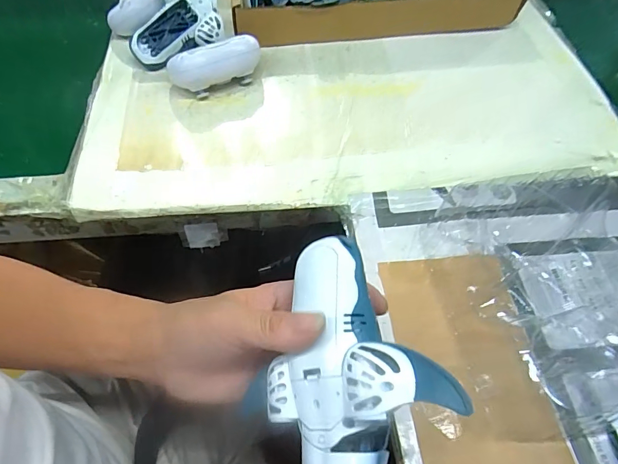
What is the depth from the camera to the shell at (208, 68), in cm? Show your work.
Opposite edges: (168, 79), (261, 50)
True size across the view ≈ 11.5 cm
Size in pixels = sqrt((261 - 168)^2 + (79 - 50)^2) = 97 px
Focal length ≈ 410 px
Depth = focal length * true size / size in pixels = 410 * 11.5 / 97 = 48.6 cm
